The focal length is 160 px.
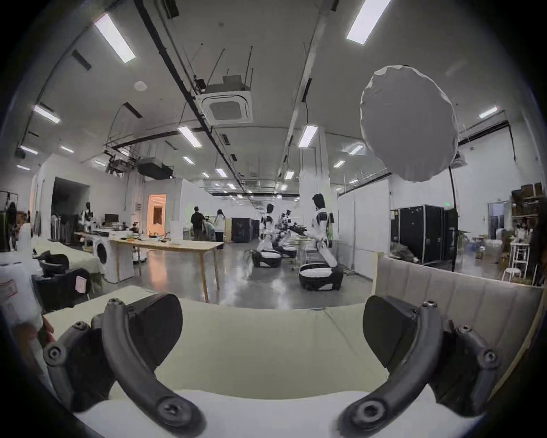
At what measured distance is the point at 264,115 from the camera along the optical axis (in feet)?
17.263

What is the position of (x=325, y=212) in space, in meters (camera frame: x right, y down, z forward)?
(0.785, -0.107, 2.376)

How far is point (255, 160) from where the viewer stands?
9109 millimetres

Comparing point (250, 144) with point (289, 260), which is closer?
point (289, 260)

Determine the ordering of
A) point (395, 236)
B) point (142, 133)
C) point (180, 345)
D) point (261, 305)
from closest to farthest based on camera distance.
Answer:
1. point (180, 345)
2. point (261, 305)
3. point (395, 236)
4. point (142, 133)

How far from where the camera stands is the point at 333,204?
440.8 centimetres

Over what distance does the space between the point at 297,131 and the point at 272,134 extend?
1.126m

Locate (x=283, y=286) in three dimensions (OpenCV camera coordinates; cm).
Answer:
(17.4, 114.9, 258.6)

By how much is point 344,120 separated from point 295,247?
5.136 m

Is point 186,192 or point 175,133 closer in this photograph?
point 175,133

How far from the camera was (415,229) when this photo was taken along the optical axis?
284.6cm

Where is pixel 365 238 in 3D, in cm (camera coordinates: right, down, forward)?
(174.2, 36.2, 272.0)

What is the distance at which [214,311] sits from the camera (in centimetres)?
88.9

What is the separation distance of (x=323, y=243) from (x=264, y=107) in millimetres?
5040

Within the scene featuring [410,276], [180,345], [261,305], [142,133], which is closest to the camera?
[180,345]

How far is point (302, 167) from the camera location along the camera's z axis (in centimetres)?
600.7

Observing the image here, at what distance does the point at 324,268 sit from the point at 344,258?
138.1 centimetres

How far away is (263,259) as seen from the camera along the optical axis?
367.9cm

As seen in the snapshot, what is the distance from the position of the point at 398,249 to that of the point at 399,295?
10.226 ft

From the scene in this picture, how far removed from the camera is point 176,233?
188.5cm

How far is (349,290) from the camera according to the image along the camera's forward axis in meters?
2.231

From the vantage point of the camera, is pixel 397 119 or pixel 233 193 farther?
pixel 233 193

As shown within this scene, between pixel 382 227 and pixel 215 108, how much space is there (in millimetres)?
3743
